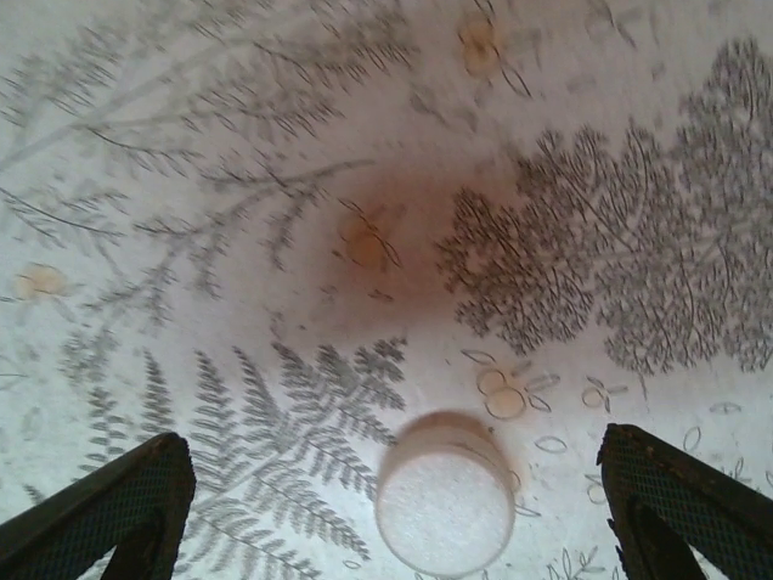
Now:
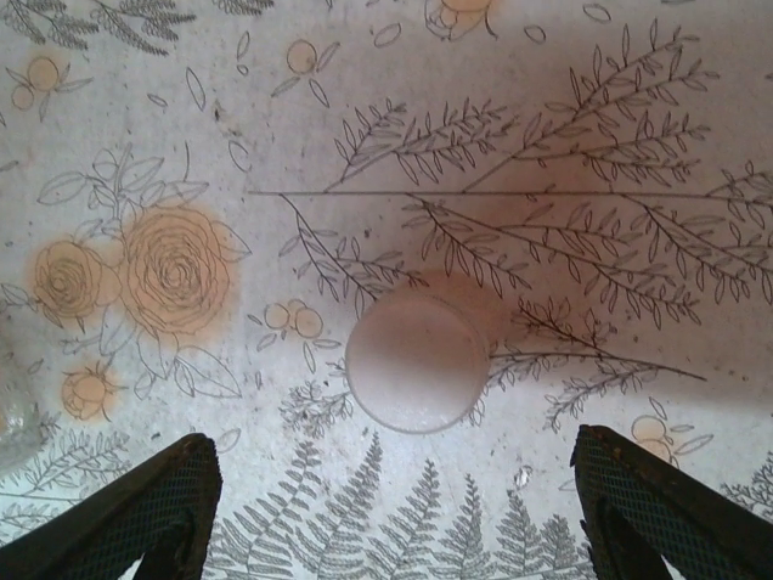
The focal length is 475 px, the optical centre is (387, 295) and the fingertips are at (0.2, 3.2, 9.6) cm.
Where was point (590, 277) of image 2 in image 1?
[242, 121]
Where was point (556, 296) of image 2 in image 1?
[223, 151]
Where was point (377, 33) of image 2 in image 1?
out of view
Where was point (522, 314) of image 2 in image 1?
[206, 181]
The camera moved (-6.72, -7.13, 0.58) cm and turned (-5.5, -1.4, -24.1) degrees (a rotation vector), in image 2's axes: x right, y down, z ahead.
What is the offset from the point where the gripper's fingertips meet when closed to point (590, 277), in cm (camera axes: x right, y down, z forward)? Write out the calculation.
Match in image 1: (242, 121)
Lens distortion: small
Corrected for the turn = (242, 121) rotated by (5.5, 1.4, 24.1) degrees = (344, 25)
Disparity in y = 25 - 277 = -252 px
Pixels from centre = 25 - 295 = -270 px
Depth = (focal length × move down - pixels from centre × move ahead) / disparity = (475 × (-7.13) - (-270) × 0.58) / (-252) = (-3386.75 - (-156.6)) / (-252) = -3230.15 / (-252) = 12.8 cm
Right of the camera = (x - centre x) × depth / focal length = (590 - 387) × 12.8 / 475 = 5.5 cm
Down from the camera = (y - centre y) × depth / focal length = (277 - 295) × 12.8 / 475 = -0.5 cm
Offset = (right, down, depth) - fingertips = (5.5, -0.5, 12.8) - (0.2, 3.2, 9.6) = (5.3, -3.7, 3.2) cm
Would the fingertips close on that exact spot? no
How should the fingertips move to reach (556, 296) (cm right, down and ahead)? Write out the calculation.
Match in image 1: (223, 151)
Lens distortion: small
Corrected for the turn = (223, 151) rotated by (5.5, 1.4, 24.1) degrees = (314, 47)
Disparity in y = 47 - 296 = -249 px
Pixels from centre = 47 - 295 = -248 px
Depth = (focal length × move down - pixels from centre × move ahead) / disparity = (475 × (-7.13) - (-248) × 0.58) / (-249) = (-3386.75 - (-143.84)) / (-249) = -3242.91 / (-249) = 13.0 cm
Right of the camera = (x - centre x) × depth / focal length = (556 - 387) × 13.0 / 475 = 4.6 cm
Down from the camera = (y - centre y) × depth / focal length = (296 - 295) × 13.0 / 475 = 0.0 cm
Offset = (right, down, depth) - fingertips = (4.6, 0.0, 13.0) - (0.2, 3.2, 9.6) = (4.4, -3.2, 3.4) cm
Would the fingertips close on that exact spot? no
